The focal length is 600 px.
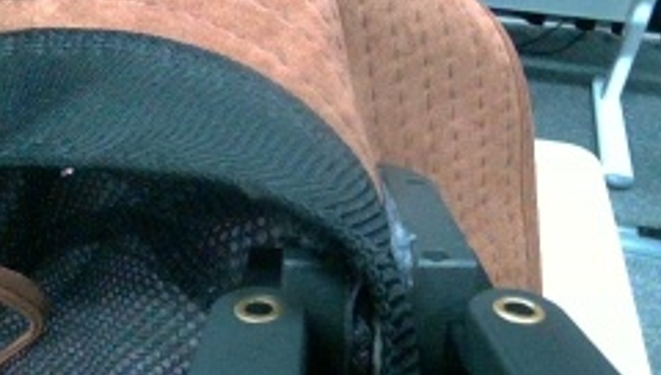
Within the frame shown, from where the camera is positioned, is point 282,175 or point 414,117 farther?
point 414,117

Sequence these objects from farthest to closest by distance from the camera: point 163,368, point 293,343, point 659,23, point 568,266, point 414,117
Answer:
point 659,23, point 568,266, point 414,117, point 163,368, point 293,343

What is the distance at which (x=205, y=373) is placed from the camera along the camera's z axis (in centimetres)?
6.0

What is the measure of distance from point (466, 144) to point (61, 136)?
86mm

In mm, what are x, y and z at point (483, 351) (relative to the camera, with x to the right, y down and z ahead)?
(17, 18, 68)

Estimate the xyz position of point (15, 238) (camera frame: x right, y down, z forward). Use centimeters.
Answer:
(-5.5, 0.9, 10.2)

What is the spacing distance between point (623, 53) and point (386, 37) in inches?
66.56

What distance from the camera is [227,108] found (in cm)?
7.9

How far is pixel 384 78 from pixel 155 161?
6.1cm

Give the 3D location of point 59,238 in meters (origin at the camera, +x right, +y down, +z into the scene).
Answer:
(-0.051, 0.010, 0.109)

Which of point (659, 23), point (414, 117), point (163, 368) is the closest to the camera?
point (163, 368)

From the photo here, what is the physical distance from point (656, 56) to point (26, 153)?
222.6 cm

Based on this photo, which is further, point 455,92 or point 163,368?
point 455,92

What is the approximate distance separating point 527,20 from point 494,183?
210.2 cm

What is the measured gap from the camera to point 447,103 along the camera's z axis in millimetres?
131

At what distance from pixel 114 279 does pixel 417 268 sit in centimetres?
5.5

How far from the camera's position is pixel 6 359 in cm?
10.3

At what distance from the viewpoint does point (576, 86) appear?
1.82 m

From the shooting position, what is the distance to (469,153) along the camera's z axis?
5.26 inches

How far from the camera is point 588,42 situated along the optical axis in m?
2.05

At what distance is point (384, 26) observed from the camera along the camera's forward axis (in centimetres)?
12.6

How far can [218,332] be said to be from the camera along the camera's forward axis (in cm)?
6.6

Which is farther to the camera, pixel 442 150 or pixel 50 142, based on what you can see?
pixel 442 150
